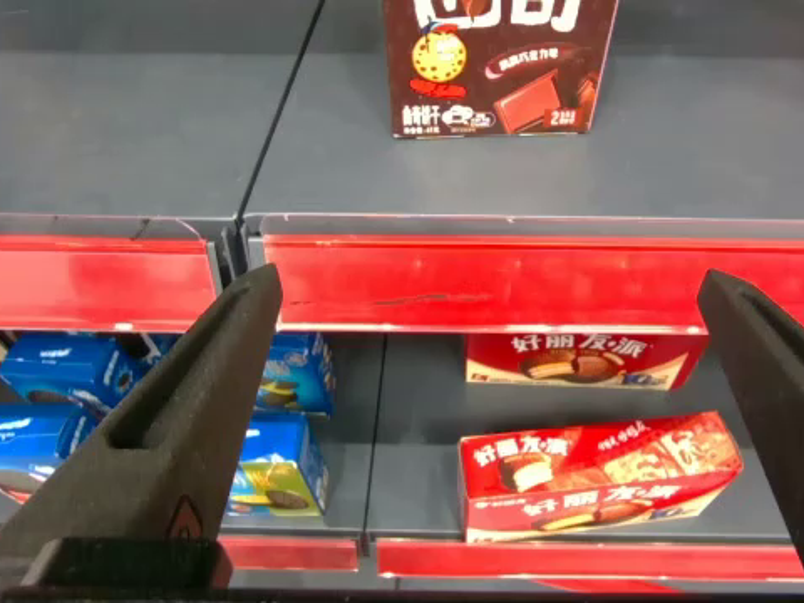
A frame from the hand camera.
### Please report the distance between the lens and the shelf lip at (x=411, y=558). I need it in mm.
The camera is 517 mm from the shelf lip at (x=411, y=558).

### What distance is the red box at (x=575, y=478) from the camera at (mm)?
Around 436 mm.

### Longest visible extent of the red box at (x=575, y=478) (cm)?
That's around 22.6 cm.

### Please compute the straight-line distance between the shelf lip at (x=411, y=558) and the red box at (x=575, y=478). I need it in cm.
About 19.1 cm apart.

